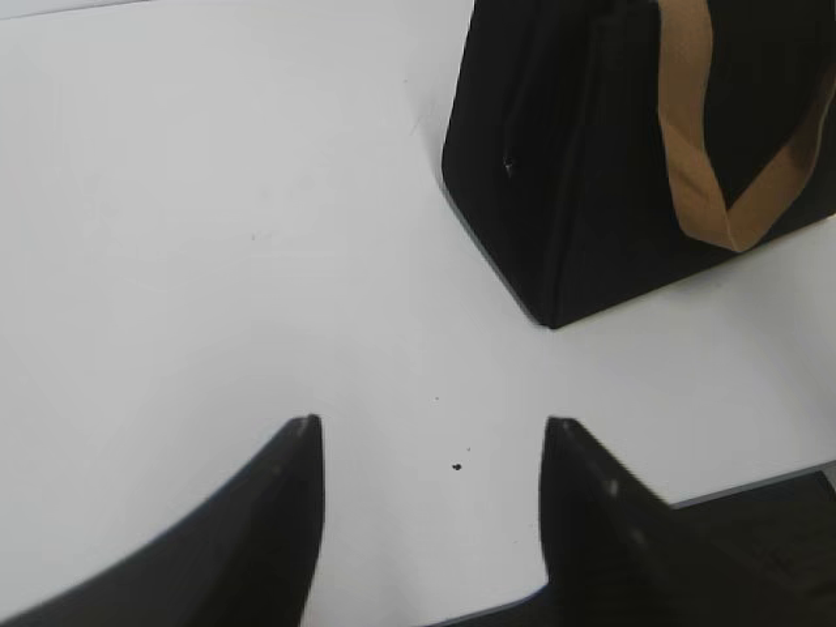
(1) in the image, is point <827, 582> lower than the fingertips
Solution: Yes.
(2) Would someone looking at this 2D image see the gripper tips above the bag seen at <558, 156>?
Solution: No.
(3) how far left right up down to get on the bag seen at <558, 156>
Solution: Right by 6.4 cm, then up by 2.6 cm.
